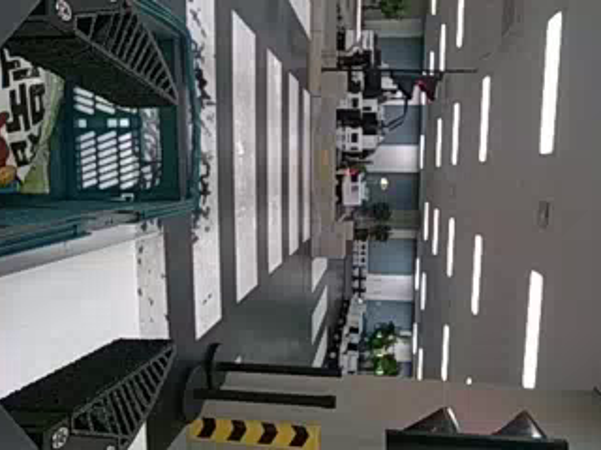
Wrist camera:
In the real scene, the point at [523, 51] and the point at [549, 342] are separated by 3.17 m, point to point.
Along the camera's viewing axis, the point at [528, 60] is 4.22 m out.
In the real scene, the point at [209, 374] and the point at [528, 60] are separated by 4.40 m, point to point.
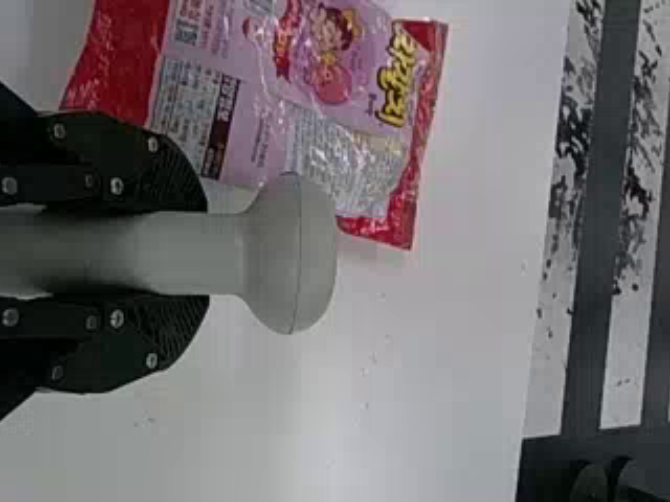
In the real scene, the point at [174, 95] and the point at [86, 55] are separated by 0.04 m, point to point.
Along the camera's viewing axis, the point at [432, 199] is 0.40 m out.
In the real scene, the point at [432, 199] and the point at [128, 111] are separated by 0.26 m, point to point.
